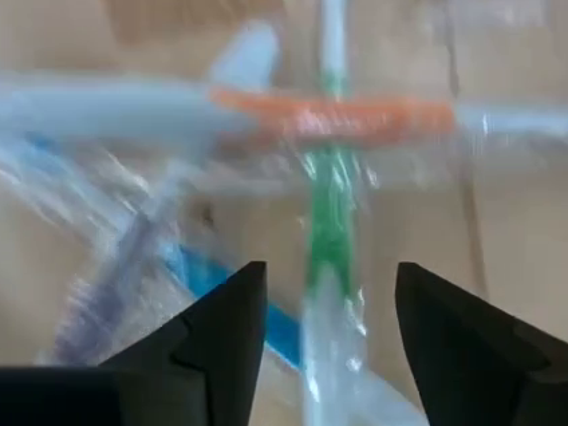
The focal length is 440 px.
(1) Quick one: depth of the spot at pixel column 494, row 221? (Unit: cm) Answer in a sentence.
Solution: The range from the camera to the spot at pixel column 494, row 221 is 13.0 centimeters.
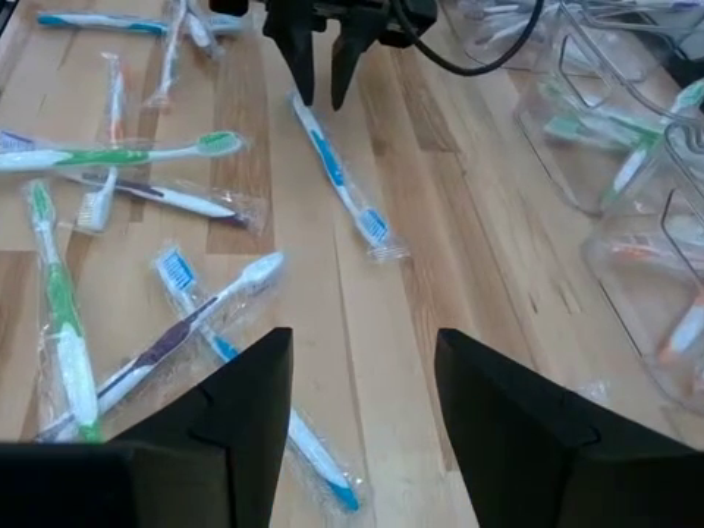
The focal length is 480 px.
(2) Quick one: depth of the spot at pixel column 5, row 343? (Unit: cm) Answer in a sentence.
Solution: The range from the camera to the spot at pixel column 5, row 343 is 24.8 centimeters.
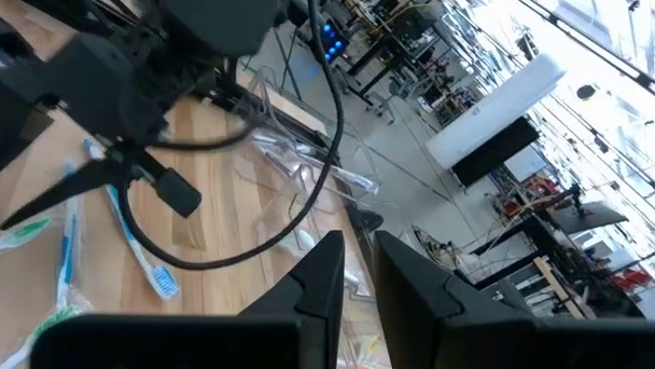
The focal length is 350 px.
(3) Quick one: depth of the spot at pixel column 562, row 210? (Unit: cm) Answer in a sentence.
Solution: The range from the camera to the spot at pixel column 562, row 210 is 318.3 centimeters.
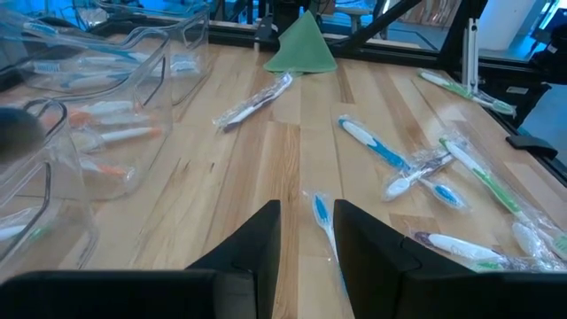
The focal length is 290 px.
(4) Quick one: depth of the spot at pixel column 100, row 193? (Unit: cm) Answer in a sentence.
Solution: The range from the camera to the spot at pixel column 100, row 193 is 26.1 centimeters.
